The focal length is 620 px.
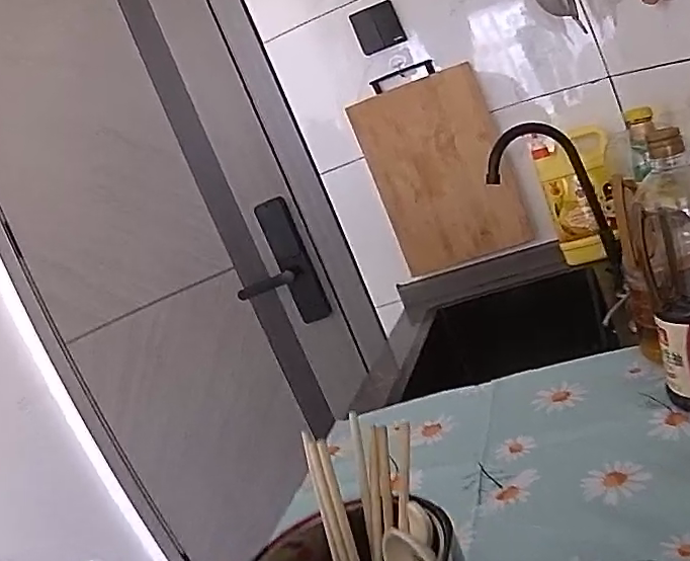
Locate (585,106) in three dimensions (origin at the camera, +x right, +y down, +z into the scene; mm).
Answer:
(434, -336, 1063)

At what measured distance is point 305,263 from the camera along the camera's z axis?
1.315 meters

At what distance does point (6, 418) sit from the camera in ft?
4.682

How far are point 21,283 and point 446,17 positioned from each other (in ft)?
4.096

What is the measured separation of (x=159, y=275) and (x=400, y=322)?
60.8 centimetres

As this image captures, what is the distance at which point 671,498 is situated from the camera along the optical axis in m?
0.411

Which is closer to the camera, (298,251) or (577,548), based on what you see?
(577,548)

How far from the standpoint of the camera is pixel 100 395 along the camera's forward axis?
1589mm

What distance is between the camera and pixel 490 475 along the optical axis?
1.810 ft

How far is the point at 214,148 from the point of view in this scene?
1.307 meters

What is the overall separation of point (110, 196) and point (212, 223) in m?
0.280

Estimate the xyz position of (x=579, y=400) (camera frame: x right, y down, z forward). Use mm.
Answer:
(249, 121, 618)

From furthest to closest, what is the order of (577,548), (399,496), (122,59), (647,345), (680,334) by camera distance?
(122,59), (647,345), (680,334), (577,548), (399,496)

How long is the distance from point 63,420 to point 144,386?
0.301m

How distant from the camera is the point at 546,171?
3.508ft

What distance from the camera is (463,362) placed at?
1.146m

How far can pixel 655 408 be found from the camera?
21.30 inches

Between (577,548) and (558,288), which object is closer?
(577,548)

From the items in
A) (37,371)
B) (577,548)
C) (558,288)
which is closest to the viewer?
(577,548)

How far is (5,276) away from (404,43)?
1.205 m

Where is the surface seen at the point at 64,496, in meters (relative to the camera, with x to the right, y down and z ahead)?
(-0.778, 0.559, 1.504)

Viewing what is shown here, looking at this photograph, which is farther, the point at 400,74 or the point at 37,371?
the point at 37,371

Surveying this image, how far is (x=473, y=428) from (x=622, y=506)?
9.28 inches
